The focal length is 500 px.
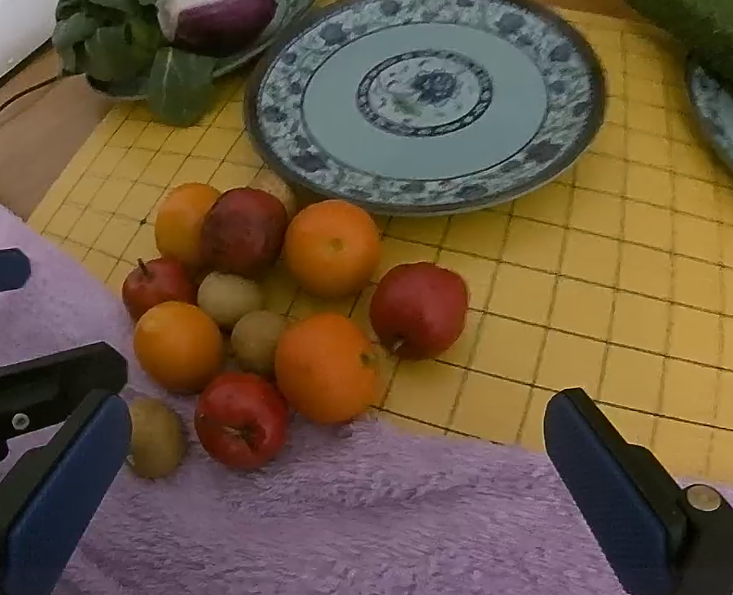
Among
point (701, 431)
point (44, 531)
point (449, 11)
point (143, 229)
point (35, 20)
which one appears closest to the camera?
point (44, 531)

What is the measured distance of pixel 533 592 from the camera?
0.407 ft

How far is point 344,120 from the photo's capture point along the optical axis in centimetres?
22.9

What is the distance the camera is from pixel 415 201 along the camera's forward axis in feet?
0.624

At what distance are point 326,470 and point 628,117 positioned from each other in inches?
8.16

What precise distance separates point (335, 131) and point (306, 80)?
4.5 centimetres

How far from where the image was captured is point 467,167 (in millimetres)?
202

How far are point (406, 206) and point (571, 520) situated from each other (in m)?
0.125

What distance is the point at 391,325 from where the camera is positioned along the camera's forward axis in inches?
6.27

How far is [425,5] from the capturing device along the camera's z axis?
259mm

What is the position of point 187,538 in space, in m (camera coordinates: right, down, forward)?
(-0.057, 0.080, 0.143)

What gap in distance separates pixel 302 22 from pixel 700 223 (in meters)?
0.233

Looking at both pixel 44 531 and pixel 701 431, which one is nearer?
pixel 44 531

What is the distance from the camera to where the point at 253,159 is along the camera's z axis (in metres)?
0.234

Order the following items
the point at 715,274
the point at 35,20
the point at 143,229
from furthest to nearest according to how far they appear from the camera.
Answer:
1. the point at 35,20
2. the point at 143,229
3. the point at 715,274

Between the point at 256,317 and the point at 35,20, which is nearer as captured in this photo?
the point at 256,317

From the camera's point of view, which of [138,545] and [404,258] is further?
[404,258]

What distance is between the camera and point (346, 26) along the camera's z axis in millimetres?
260

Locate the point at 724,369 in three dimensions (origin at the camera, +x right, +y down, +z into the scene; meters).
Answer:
(0.132, 0.030, 0.150)

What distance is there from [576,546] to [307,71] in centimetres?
25.0

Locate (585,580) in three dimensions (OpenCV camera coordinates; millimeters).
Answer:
(66, 86, 122)

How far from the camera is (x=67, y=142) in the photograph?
283 mm

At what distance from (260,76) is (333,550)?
8.61 inches
